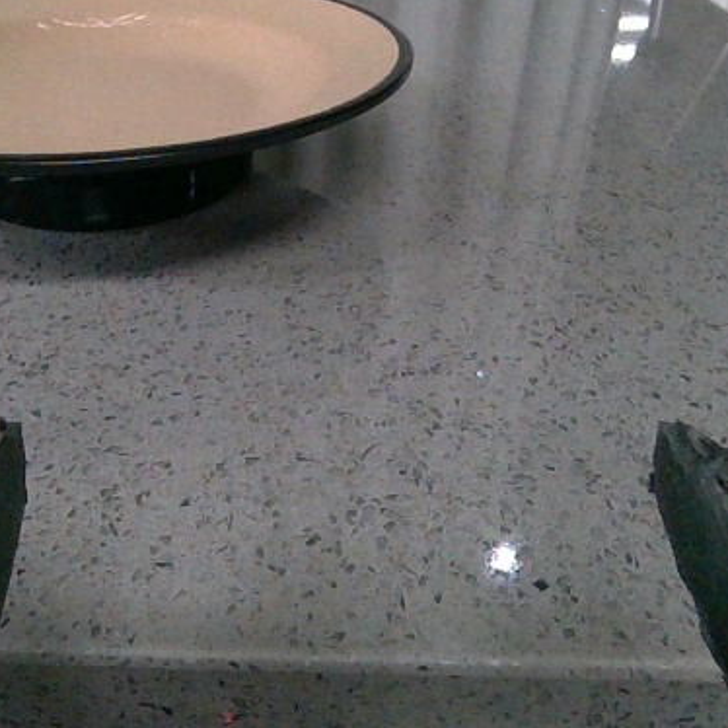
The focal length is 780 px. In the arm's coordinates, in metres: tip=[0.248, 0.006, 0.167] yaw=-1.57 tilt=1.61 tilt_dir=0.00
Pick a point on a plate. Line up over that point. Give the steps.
Plate: at (74, 65)
Spot straight below the gripper: (317, 680)
Error right in the picture ≈ -0.089 m
Error up in the picture ≈ 0.263 m
Picture right, in the arm's axes = (cos(yaw), sin(yaw)) = (cos(-1.57), sin(-1.57)) = (0.001, -1.000)
Picture up, in the arm's axes = (-sin(yaw), cos(yaw)) = (1.000, 0.001)
Move = error right × picture right + error up × picture up = -0.089 × (0.001, -1.000) + 0.263 × (1.000, 0.001) = (0.263, 0.089) m
Goal = tip + move = (0.248, 0.006) + (0.263, 0.089) = (0.511, 0.095) m
Length of the move = √(0.263² + 0.089²) = 0.278 m
Lined up already (within 0.02 m)? 0.278 ≥ 0.02, so no
